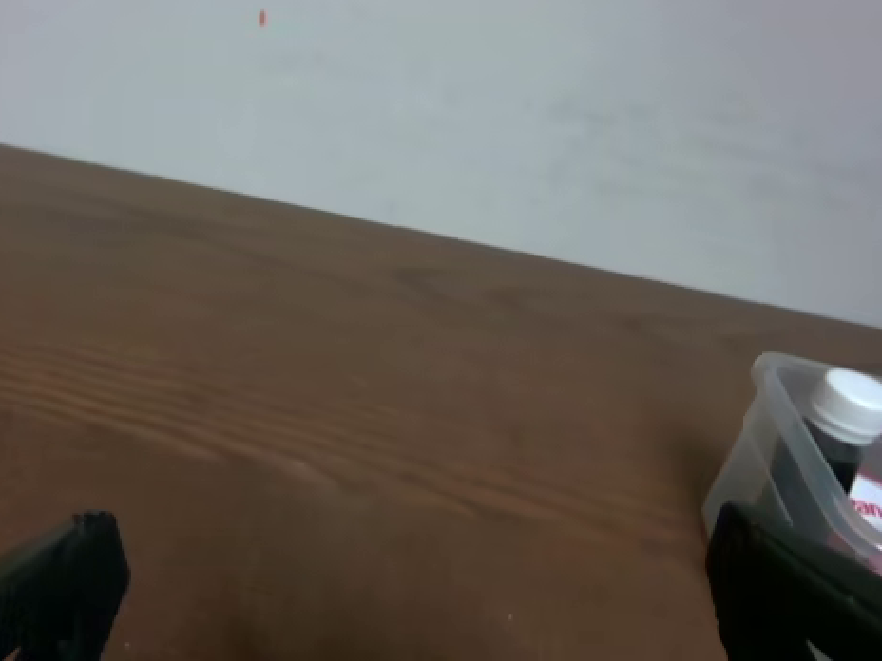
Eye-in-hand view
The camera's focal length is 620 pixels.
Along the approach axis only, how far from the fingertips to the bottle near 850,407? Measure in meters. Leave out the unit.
0.148

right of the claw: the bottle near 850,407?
yes

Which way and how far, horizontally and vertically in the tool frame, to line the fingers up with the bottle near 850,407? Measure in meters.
right 0.192, then down 0.076

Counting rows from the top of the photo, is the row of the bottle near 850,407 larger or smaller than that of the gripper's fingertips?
smaller

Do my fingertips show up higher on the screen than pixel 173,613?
yes

